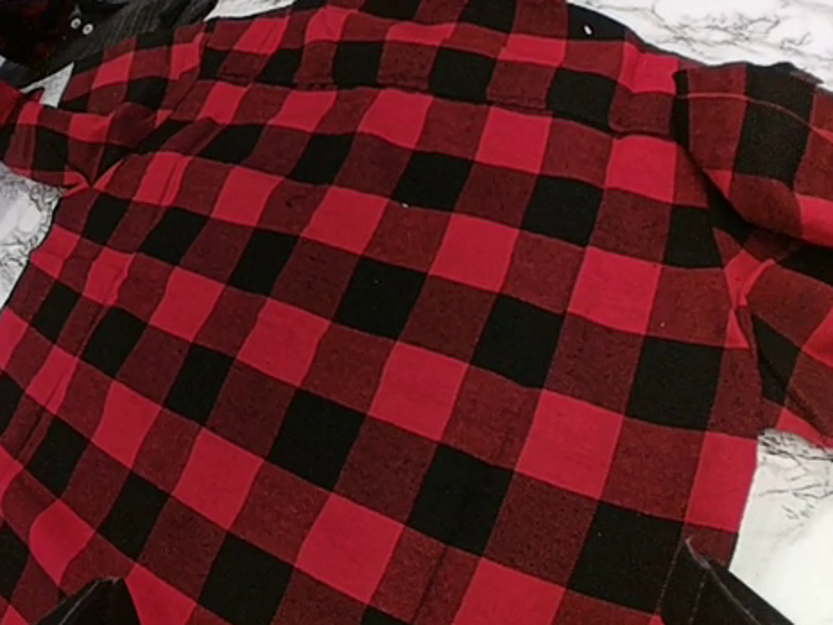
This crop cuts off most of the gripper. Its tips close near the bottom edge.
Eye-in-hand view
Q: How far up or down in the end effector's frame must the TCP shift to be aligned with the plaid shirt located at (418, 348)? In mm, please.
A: down: 63 mm
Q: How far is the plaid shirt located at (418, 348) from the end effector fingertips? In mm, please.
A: 212 mm
